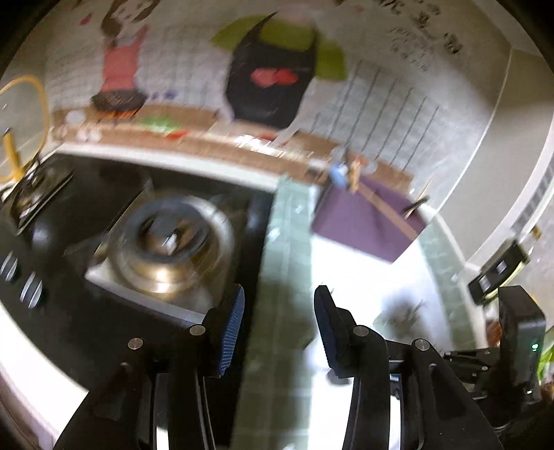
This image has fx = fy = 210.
<question>How far does the surface at (299, 256) sit from the surface at (282, 230) in metres?</question>
<answer>Around 0.048 m, point to point.</answer>
<question>Okay, the surface at (444, 281) versus the surface at (335, 365): which one's closer to the camera?</question>
<answer>I'd say the surface at (335, 365).</answer>
<question>From where this photo was taken, how far away is the surface at (404, 188) in metres?</question>
<answer>Close to 0.466 m.</answer>
<question>What depth does the camera see the surface at (445, 285) at in metres?</question>
<answer>The depth is 0.364 m.</answer>
<question>Camera distance of the surface at (299, 256) in metres?</question>
<answer>Roughly 0.315 m.</answer>
<question>please estimate depth for the surface at (337, 206)
In metres, please.</question>
<answer>Depth: 0.310 m.</answer>
